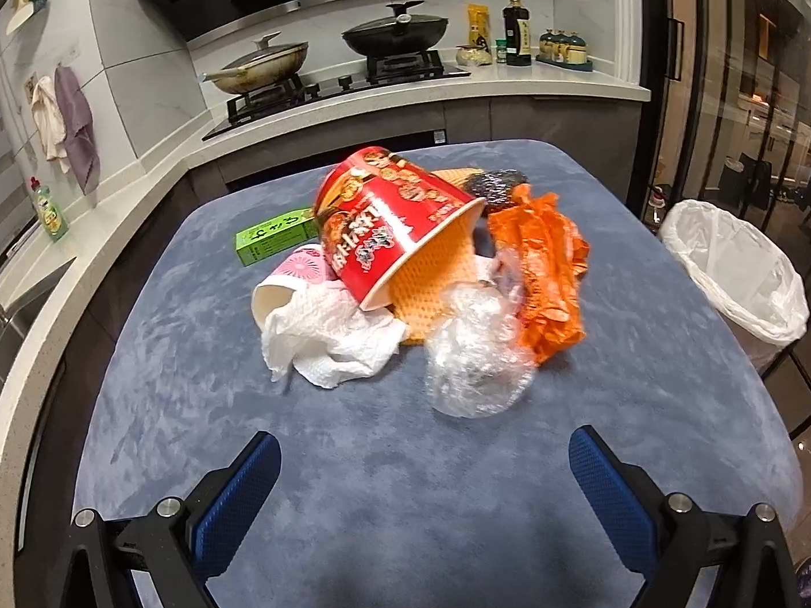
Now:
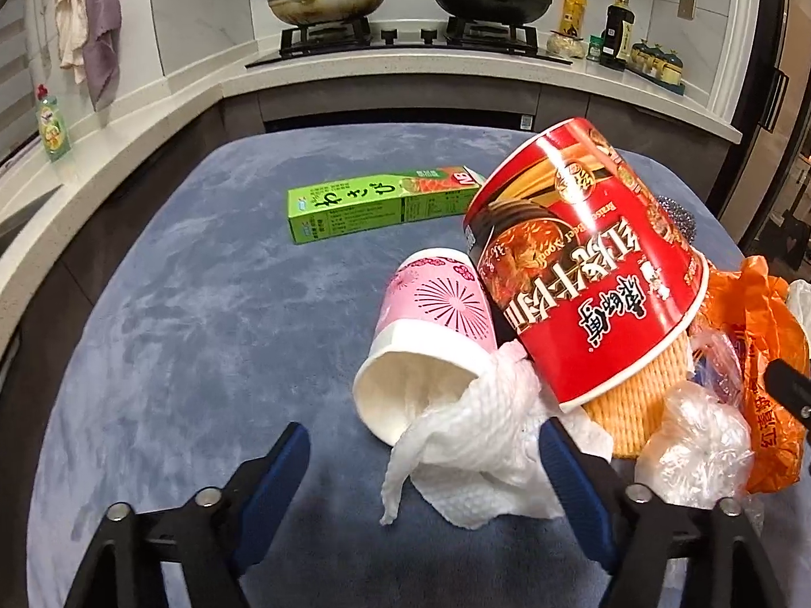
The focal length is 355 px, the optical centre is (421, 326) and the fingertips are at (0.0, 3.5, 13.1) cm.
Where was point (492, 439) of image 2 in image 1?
[306, 317]
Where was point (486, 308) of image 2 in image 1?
[323, 267]
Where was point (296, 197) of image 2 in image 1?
[240, 236]
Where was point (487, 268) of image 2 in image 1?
[323, 247]
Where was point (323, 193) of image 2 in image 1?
[256, 231]
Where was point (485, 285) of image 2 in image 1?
[325, 257]
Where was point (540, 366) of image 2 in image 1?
[350, 290]
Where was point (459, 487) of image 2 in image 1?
[314, 361]
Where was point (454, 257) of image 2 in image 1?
[311, 247]
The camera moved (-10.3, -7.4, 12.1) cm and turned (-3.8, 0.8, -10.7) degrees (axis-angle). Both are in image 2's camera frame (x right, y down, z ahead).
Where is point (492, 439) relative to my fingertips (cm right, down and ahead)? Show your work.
Same point in image 1: (306, 317)
Lens distortion: too large to triangulate
Depth by eye ~ 11.2 cm
Right of the camera ~ 2.4 cm
Down from the camera ~ 3.7 cm
Offset = (right, down, depth) - fingertips = (2.4, 3.7, 11.2) - (0.0, 3.5, 13.1) = (2.4, 0.2, -1.9) cm
Between the fingers? maybe
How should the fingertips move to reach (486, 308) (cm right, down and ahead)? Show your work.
Same point in image 1: (323, 267)
Lens distortion: small
Corrected for the turn = (323, 267) rotated by (3.8, -0.8, 10.7) degrees = (331, 224)
Parallax in x = 331 - 486 = -155 px
Pixels from centre = 331 - 421 = -90 px
Depth = (focal length * move right - pixels from centre * move ahead) / parallax = (355 * (-10.3) - (-90) * 12.1) / (-155) = (-3656.5 - (-1089)) / (-155) = -2567.5 / (-155) = 16.6 cm
Right of the camera = (x - centre x) * depth / focal length = (486 - 421) * 16.6 / 355 = 3.0 cm
Down from the camera = (y - centre y) * depth / focal length = (308 - 326) * 16.6 / 355 = -0.8 cm
Offset = (right, down, depth) - fingertips = (3.0, -0.8, 16.6) - (0.0, 3.5, 13.1) = (3.0, -4.3, 3.5) cm
Between the fingers? no
